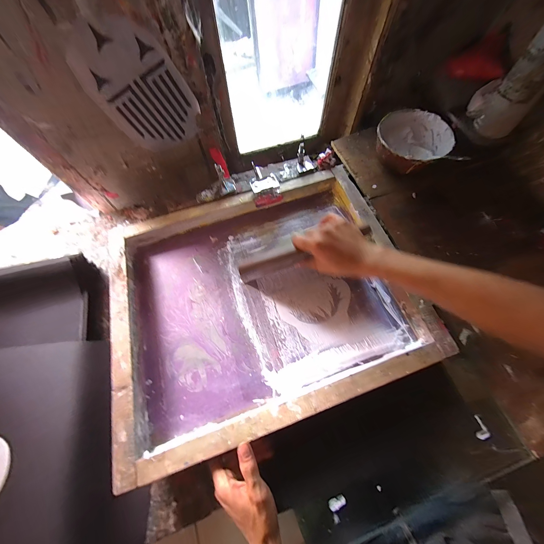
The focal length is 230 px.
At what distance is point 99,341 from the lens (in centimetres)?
45.1

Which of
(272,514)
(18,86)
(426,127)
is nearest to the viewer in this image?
(272,514)

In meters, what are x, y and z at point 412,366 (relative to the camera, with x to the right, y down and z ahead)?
(0.231, 0.155, 0.375)

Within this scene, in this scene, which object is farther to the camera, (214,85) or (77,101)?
(214,85)

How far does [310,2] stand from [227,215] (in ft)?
5.781

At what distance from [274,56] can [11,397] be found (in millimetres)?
2077

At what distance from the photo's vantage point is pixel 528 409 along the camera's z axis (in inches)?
15.64

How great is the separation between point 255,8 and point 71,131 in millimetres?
1562

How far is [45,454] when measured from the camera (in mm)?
361

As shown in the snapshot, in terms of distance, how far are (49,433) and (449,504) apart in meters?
0.656

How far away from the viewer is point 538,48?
0.424m

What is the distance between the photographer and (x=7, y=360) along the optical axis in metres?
0.408

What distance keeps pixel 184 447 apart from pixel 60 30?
2.134 ft

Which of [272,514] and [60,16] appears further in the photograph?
[60,16]

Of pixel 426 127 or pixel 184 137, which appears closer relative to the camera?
pixel 184 137

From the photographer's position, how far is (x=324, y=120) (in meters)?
0.729

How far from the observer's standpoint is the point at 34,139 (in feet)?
1.466

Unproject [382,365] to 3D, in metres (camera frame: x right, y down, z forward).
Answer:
(0.183, 0.154, 0.377)

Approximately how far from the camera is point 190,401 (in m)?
0.393

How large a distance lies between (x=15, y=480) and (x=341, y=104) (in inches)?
42.38

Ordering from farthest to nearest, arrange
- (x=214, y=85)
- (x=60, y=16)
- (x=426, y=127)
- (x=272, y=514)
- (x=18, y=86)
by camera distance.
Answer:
(x=426, y=127)
(x=214, y=85)
(x=18, y=86)
(x=60, y=16)
(x=272, y=514)

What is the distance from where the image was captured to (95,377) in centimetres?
42.6

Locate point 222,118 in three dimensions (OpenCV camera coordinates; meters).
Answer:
(-0.126, -0.391, 0.583)
